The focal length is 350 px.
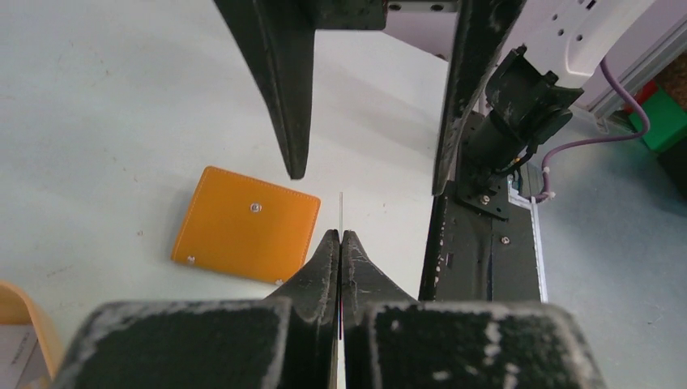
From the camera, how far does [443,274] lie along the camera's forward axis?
35.2cm

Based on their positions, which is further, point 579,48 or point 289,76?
point 579,48

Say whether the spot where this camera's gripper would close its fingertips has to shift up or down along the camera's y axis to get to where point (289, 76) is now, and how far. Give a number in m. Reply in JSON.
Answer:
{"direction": "up", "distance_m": 0.069}

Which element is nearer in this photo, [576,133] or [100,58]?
[100,58]

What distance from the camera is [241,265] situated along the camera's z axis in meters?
0.283

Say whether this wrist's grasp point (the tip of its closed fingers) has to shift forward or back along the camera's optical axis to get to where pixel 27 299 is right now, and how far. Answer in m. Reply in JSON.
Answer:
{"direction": "forward", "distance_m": 0.053}

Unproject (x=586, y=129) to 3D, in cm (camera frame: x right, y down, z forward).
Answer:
(44.6, -12.3, 63.7)

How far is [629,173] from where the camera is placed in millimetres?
587

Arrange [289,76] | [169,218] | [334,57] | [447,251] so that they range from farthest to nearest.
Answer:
1. [334,57]
2. [447,251]
3. [169,218]
4. [289,76]

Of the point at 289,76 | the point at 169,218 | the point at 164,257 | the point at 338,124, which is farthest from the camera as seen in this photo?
the point at 338,124

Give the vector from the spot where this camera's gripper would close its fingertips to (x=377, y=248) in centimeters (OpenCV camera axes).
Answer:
(3.3, 3.5, 20.0)

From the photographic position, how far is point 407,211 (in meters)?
0.391

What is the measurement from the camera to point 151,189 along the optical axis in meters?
0.315

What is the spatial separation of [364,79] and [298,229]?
12.35 inches

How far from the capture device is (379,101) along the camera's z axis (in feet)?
1.643

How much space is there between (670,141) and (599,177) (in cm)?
20.6

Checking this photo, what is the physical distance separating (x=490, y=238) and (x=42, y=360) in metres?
0.403

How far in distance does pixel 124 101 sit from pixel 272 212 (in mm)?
219

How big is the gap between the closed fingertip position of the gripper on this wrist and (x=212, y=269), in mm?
174

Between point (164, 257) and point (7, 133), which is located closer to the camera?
point (164, 257)

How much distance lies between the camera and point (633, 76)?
0.622 meters

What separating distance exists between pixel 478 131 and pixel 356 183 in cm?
18.2

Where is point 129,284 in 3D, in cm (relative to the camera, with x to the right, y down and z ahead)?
(-16.4, 6.8, 26.3)

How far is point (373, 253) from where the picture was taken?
0.344 meters

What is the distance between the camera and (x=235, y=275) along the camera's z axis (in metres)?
0.289

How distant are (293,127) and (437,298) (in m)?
0.244

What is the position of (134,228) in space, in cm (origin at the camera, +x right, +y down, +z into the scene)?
(-17.7, 2.8, 28.9)
